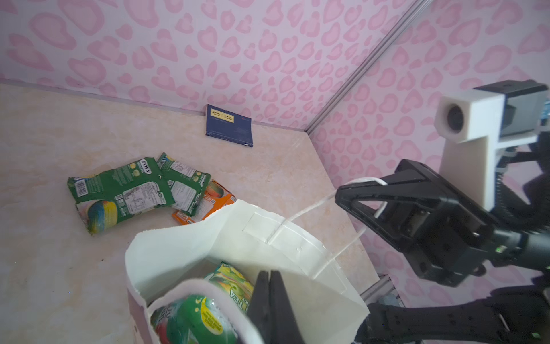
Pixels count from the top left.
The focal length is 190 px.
How broad is the dark blue book? I need it in millimeters.
177 mm
which of the green snack at [113, 195] and the dark blue book does the camera see from farther away
the dark blue book
